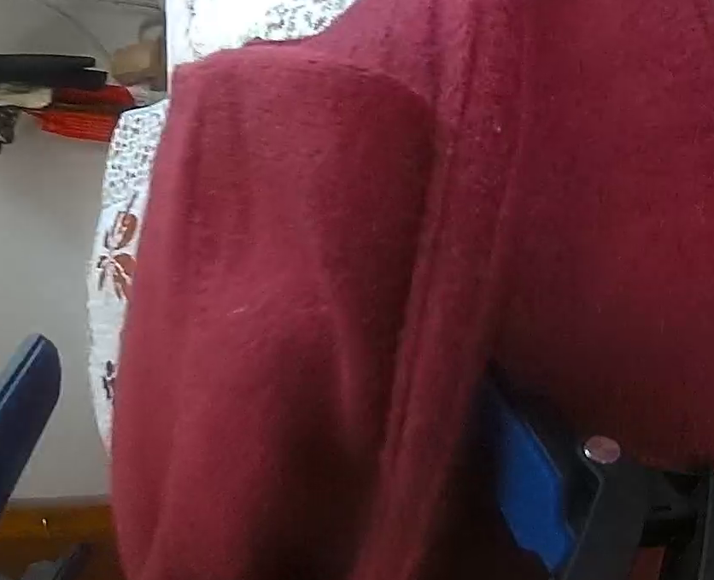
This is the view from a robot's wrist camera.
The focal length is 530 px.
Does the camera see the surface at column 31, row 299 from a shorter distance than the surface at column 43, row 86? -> no
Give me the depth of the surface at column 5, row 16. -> Looks like 1.93 metres.
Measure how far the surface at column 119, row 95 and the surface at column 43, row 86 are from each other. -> I'd say 0.39 metres.
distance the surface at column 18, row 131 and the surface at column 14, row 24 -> I get 0.61 metres.
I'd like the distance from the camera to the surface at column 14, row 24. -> Roughly 1.97 metres.
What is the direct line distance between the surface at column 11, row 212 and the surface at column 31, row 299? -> approx 0.44 metres
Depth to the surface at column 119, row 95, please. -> The depth is 2.15 metres.
